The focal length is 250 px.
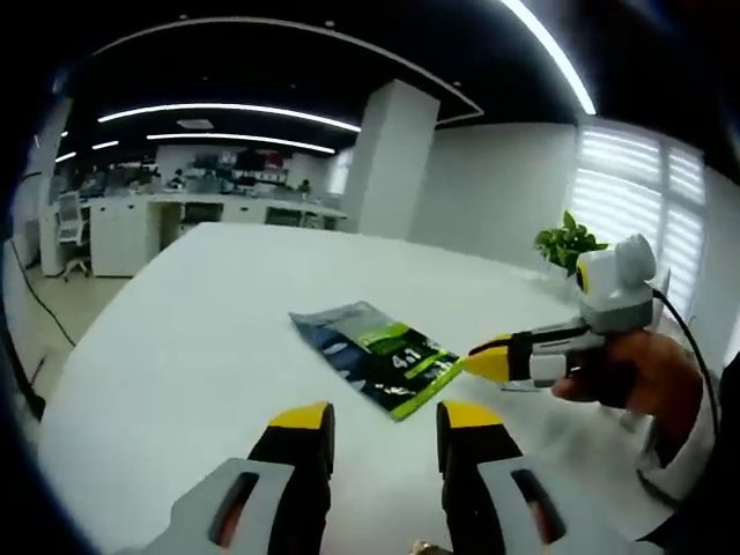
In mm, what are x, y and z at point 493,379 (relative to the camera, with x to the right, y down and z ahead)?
(102, 80, 199)

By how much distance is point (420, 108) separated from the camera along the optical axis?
2.362 m

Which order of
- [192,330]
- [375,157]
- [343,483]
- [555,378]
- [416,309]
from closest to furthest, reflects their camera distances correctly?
[343,483]
[555,378]
[192,330]
[416,309]
[375,157]

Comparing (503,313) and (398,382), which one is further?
(503,313)

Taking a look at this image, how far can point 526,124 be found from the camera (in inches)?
84.01

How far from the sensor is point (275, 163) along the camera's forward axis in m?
4.233

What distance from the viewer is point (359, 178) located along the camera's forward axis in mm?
2697

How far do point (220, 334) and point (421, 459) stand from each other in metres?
0.201

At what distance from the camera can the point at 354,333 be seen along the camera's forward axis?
0.257 m

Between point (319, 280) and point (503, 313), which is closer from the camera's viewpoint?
point (319, 280)

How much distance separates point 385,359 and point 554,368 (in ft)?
0.497

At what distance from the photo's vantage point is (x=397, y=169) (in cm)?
259.2

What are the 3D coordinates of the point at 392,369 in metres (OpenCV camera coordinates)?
(0.010, 0.069, 0.213)

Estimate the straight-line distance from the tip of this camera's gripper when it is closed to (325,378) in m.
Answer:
0.077

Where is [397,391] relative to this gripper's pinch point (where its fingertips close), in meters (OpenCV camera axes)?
(0.015, 0.029, 0.062)

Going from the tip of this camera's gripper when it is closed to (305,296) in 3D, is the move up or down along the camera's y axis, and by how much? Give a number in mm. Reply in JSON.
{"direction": "up", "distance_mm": 45}

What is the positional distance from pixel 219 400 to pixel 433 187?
3.975 metres

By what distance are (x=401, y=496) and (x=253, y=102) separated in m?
4.943

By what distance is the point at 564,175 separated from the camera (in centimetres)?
187.7

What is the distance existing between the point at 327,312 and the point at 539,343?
0.231 meters

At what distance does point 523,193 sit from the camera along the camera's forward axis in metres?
2.345

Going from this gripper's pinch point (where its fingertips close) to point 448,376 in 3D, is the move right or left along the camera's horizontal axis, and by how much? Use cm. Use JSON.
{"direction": "right", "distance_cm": 6.5}

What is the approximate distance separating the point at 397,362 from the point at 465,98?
11.066 ft

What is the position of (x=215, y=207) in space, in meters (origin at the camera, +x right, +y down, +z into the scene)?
(-1.636, -0.839, 1.906)

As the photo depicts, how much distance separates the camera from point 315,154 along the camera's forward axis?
4694 millimetres

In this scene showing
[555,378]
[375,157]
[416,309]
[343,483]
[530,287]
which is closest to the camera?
[343,483]

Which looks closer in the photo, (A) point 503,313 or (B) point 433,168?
(A) point 503,313
